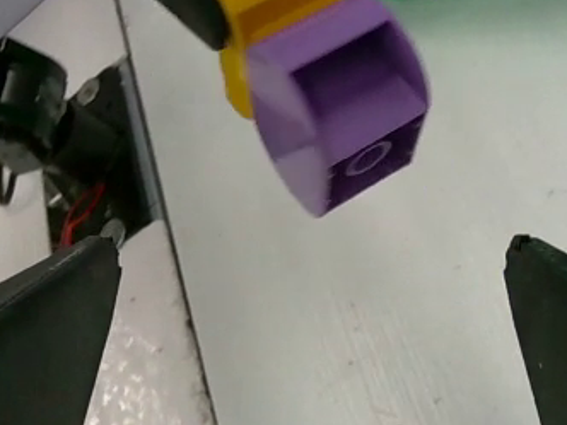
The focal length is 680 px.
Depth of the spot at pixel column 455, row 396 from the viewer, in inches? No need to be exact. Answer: 15 in
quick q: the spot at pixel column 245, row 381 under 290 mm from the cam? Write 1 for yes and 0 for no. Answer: 0
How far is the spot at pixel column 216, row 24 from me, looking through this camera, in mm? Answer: 167 mm
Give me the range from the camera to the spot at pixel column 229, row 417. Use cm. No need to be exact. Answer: 46 cm
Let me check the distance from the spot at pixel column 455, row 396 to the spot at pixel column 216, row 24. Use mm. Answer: 281 mm
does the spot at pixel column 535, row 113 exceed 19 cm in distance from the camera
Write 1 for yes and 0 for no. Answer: 1
